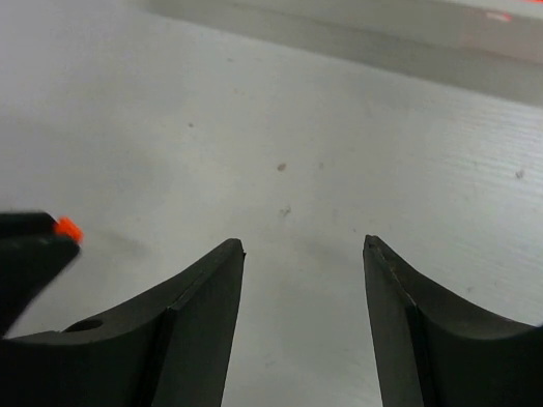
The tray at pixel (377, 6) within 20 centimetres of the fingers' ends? Yes.
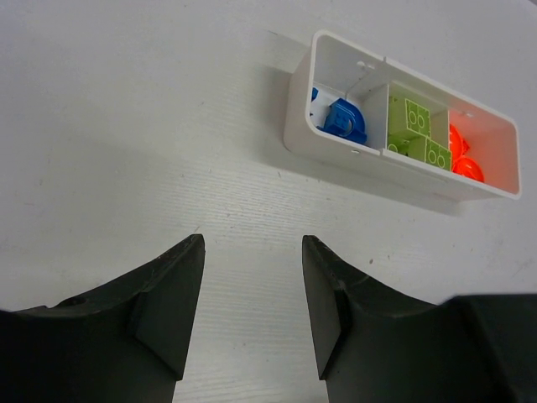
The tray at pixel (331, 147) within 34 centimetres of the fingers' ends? Yes.
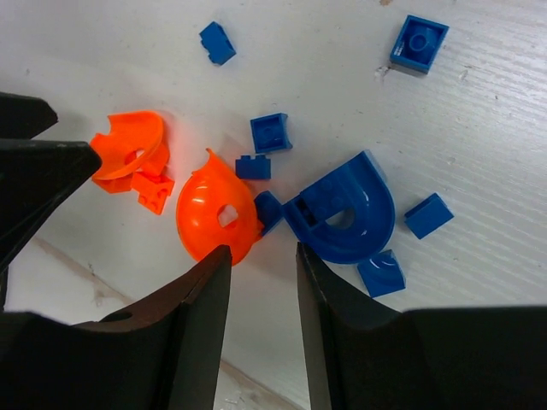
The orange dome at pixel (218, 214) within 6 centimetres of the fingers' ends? Yes.
